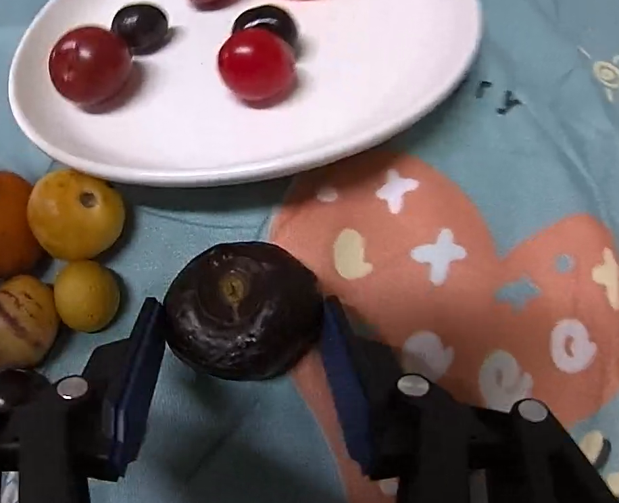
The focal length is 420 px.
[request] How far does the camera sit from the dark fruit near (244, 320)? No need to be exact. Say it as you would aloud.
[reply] Four inches.
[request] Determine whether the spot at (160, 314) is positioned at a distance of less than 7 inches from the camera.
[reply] Yes.
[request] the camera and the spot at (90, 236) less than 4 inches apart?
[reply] No.
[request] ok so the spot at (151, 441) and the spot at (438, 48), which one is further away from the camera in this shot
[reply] The spot at (438, 48).
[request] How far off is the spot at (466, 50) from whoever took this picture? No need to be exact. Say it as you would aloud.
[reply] Six inches.
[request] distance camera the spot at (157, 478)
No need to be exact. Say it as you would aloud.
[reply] Five inches.
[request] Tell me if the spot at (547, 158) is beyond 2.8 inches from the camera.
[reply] Yes.
